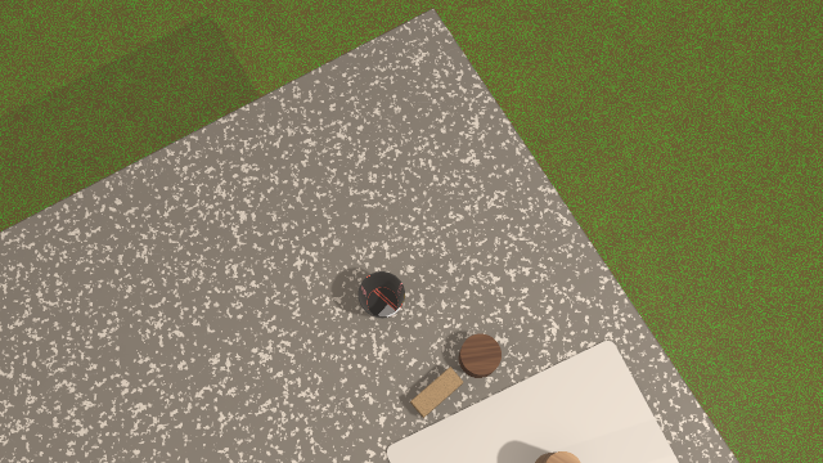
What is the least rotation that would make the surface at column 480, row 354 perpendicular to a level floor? 90°
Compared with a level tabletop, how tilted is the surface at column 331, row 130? 0°
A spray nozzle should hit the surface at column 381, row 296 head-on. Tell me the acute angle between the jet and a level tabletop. 89°
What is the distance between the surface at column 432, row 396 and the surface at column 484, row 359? 2.6 inches
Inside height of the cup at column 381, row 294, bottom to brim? 1.7 inches
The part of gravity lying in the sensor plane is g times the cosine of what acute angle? 74°
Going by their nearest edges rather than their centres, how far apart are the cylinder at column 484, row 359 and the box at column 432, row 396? 0.4 inches
